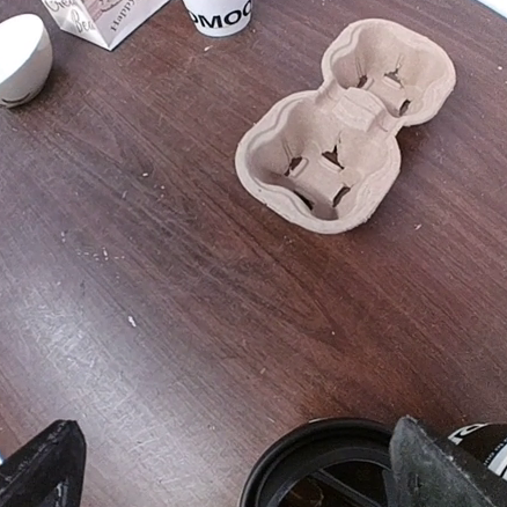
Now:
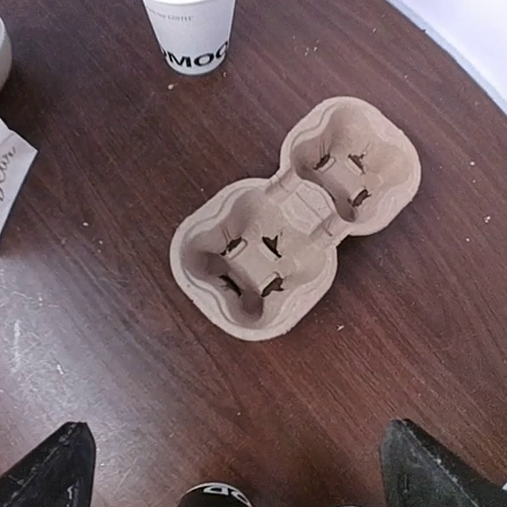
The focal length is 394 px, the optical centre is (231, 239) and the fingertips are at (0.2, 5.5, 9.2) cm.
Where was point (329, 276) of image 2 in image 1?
[395, 162]
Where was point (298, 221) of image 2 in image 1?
[352, 120]
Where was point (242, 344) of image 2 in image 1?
[324, 254]
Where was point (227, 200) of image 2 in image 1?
[281, 113]
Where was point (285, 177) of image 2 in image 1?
[331, 88]
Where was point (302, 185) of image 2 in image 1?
[349, 91]
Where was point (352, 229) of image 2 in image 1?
[405, 120]
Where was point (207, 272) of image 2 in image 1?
[276, 182]
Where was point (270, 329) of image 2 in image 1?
[350, 218]
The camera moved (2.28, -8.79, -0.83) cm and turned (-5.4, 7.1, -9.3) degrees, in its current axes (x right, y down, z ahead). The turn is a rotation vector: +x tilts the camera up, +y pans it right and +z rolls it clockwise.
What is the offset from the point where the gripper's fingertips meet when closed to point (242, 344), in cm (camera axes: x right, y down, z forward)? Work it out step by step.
Same point in image 1: (324, 254)
Lens distortion: small
With the camera's turn undone = (324, 254) rotated by (5.4, -7.1, 9.3) degrees = (273, 228)
Shift in y = 228 - 344 = -116 px
Pixels from centre = 228 - 239 = -11 px
Depth = (focal length × move down - pixels from centre × move ahead) / shift = (394 × (-8.79) - (-11) × (-0.83)) / (-116) = (-3463.26 - 9.13) / (-116) = -3472.39 / (-116) = 29.9 cm
Right of the camera ≈ 0.9 cm
Down from the camera ≈ 8.2 cm
Offset = (right, down, depth) - fingertips = (0.9, 8.2, 29.9) - (0.2, 5.5, 9.2) = (0.7, 2.7, 20.7) cm
Would the fingertips close on that exact spot? no
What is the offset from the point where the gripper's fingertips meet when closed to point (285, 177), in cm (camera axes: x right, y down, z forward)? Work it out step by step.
Same point in image 1: (331, 88)
Lens distortion: too large to triangulate
Depth ≈ 29.3 cm
Right of the camera = (x - centre x) × depth / focal length = (285 - 231) × 29.3 / 394 = 4.0 cm
Down from the camera = (y - centre y) × depth / focal length = (177 - 239) × 29.3 / 394 = -4.6 cm
Offset = (right, down, depth) - fingertips = (4.0, -4.6, 29.3) - (0.2, 5.5, 9.2) = (3.8, -10.1, 20.1) cm
Would the fingertips close on that exact spot? no
